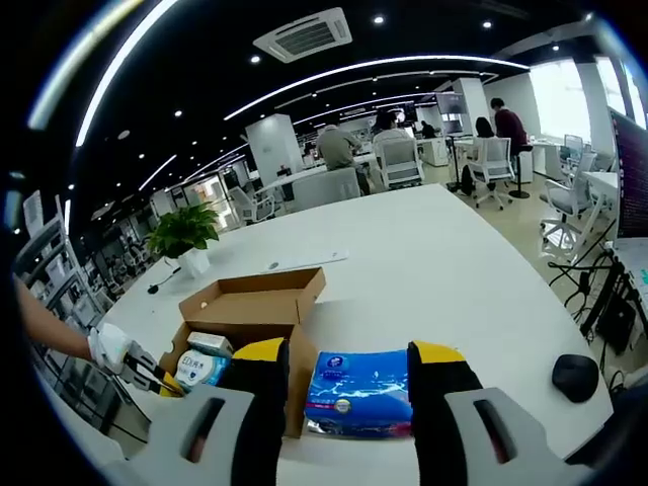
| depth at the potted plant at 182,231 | 71.7 cm |
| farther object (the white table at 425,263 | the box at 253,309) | the white table |
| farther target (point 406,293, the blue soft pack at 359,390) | point 406,293 |
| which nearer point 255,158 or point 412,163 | point 412,163 |
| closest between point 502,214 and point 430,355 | point 430,355 |
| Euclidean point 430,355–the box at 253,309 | 36.5 cm |
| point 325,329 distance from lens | 38.9 cm |
